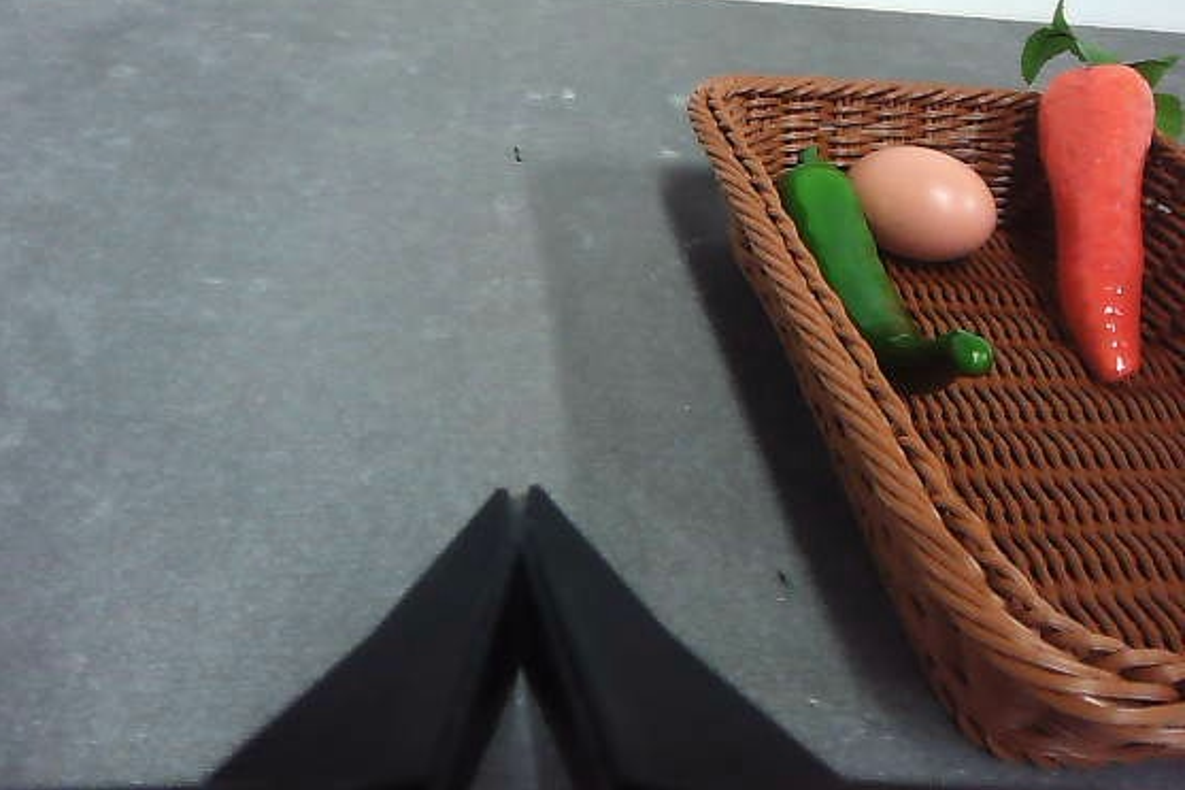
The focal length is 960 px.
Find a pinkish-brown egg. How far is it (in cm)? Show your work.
Position in the image: (926, 205)
Edge pixels: (906, 145), (950, 258)
Span in the image = √((950 − 906)² + (258 − 145)²) = 121 px
Real span ≈ 4.8 cm
Distance = focal length × real span / span in the image = 960 × 4.8 / 121 = 38.1 cm
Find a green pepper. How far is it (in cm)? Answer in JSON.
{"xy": [824, 205], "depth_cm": 36.3}
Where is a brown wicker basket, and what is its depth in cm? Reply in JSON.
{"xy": [1017, 495], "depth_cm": 28.6}
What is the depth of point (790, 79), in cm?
41.5
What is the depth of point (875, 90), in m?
0.413
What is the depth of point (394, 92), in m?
0.528
